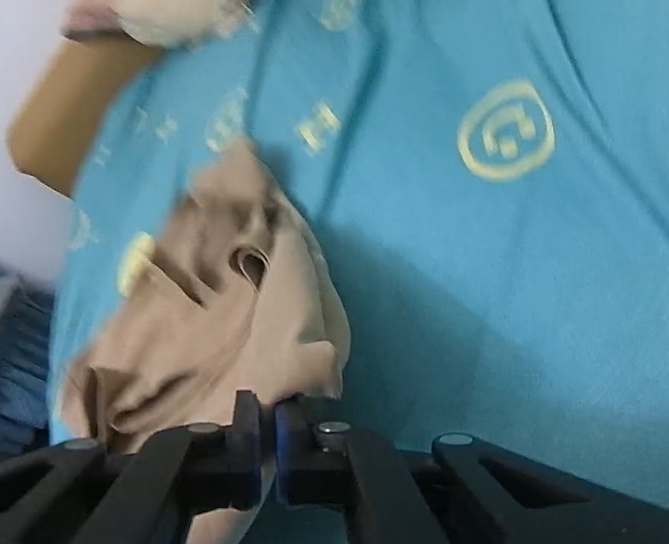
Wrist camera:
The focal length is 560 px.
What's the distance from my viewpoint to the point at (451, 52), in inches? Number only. 15.5
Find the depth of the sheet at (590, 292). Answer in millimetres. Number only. 231
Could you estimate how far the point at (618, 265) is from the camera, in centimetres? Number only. 22.7
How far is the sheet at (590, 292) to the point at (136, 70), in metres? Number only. 1.010
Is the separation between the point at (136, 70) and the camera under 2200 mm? yes
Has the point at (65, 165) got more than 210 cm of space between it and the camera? no
